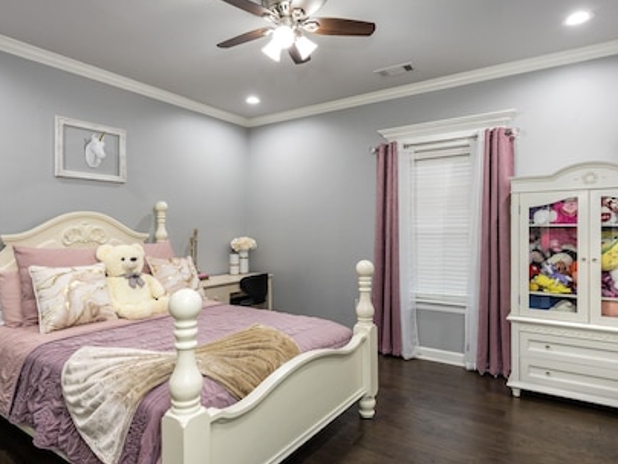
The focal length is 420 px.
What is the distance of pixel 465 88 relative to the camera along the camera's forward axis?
12.8 feet

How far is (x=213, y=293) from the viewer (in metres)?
4.16

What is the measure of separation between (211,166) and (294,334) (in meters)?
2.75

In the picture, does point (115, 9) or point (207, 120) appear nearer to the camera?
point (115, 9)

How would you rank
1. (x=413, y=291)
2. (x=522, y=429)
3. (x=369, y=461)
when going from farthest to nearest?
(x=413, y=291) → (x=522, y=429) → (x=369, y=461)

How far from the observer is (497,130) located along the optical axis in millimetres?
3653

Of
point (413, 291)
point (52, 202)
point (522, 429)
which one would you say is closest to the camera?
point (522, 429)

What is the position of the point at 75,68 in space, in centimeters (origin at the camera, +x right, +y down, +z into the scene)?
(-195, -136, 339)

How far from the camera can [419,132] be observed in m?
4.07

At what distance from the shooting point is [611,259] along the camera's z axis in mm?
3010

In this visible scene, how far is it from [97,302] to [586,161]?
3.66 m

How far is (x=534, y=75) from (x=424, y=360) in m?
2.70

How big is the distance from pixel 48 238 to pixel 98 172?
0.76 meters

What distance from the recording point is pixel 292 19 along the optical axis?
7.73ft

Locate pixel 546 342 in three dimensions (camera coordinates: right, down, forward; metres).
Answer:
(1.74, 0.81, 3.16)

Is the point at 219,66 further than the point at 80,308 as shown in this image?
Yes

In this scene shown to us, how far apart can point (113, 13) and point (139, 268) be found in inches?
69.6

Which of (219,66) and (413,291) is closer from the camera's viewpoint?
(219,66)

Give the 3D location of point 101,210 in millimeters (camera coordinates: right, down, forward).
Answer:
(-1863, -191, 3633)

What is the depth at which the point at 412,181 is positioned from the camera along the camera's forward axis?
414 cm

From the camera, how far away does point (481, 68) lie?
372 cm

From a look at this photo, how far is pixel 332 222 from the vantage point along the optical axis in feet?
15.1

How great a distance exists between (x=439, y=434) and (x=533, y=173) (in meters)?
2.27
